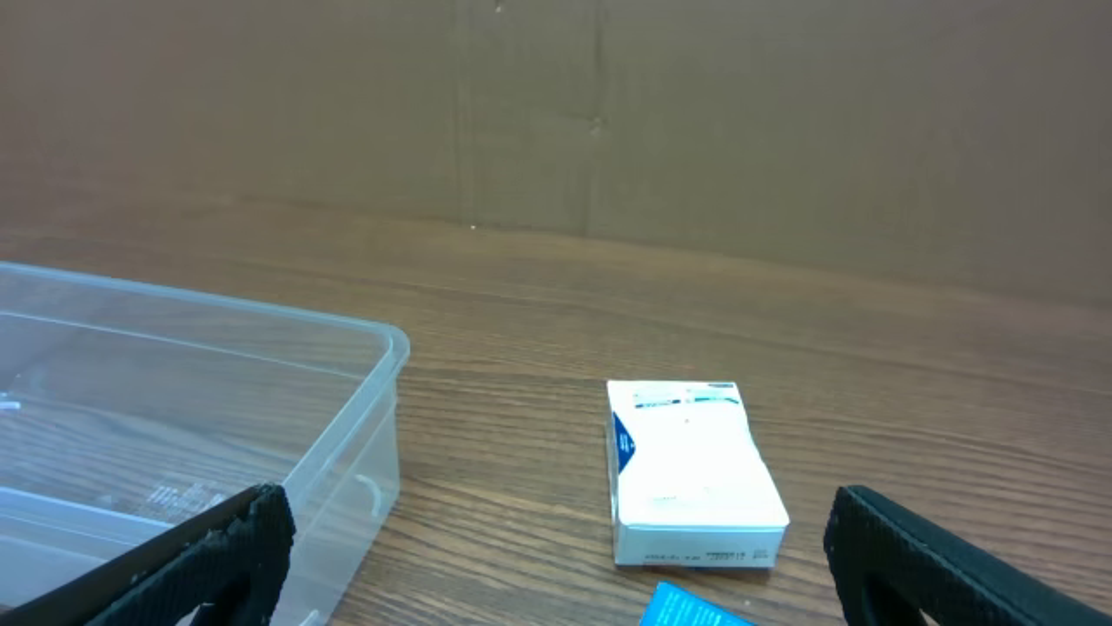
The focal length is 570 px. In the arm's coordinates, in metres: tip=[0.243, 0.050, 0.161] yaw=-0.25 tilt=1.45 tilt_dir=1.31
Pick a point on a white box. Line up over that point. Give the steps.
White box: pixel (697, 506)
Where the gripper would land: below the image
Offset right in the image ≈ 0.076 m
Offset up in the image ≈ 0.118 m
Image right, in the arm's axes = (cos(yaw), sin(yaw)) = (cos(-0.25), sin(-0.25)) = (0.969, -0.247)
Image up, in the arm's axes = (-sin(yaw), cos(yaw)) = (0.247, 0.969)
Move = offset right × image right + offset up × image up = 0.076 × (0.969, -0.247) + 0.118 × (0.247, 0.969) = (0.103, 0.096) m
New position = tip + move = (0.243, 0.050) + (0.103, 0.096) = (0.346, 0.146) m
Length of the move = √(0.103² + 0.096²) = 0.141 m
Lined up to begin with (within 0.02 m)? 0.141 ≥ 0.02, so no
